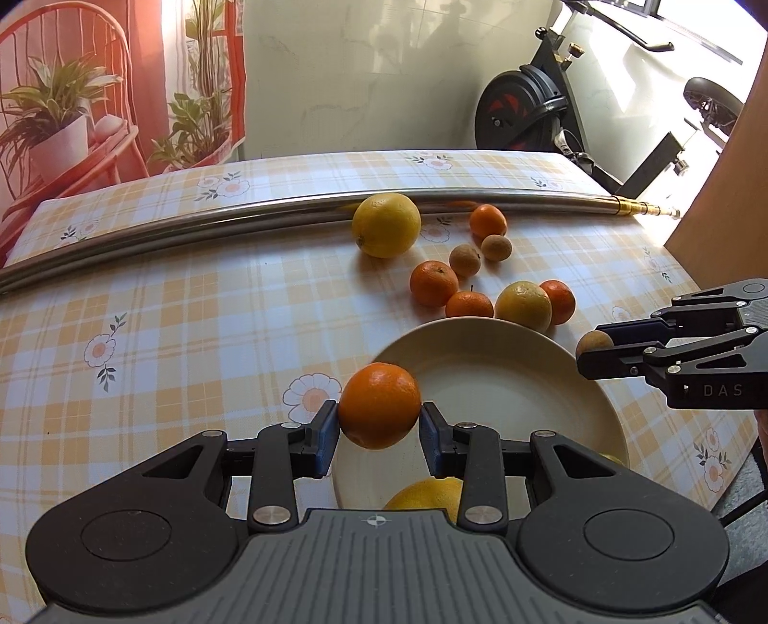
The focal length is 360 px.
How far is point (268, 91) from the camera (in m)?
1.078
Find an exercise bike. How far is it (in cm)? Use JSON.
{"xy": [528, 115], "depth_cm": 101.1}
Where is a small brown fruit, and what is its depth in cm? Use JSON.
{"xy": [594, 341], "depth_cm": 19.1}
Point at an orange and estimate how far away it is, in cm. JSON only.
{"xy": [379, 403], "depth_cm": 13.6}
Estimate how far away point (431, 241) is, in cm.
34.1
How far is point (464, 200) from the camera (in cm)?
35.8
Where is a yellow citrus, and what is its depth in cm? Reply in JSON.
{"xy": [423, 495], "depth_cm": 14.9}
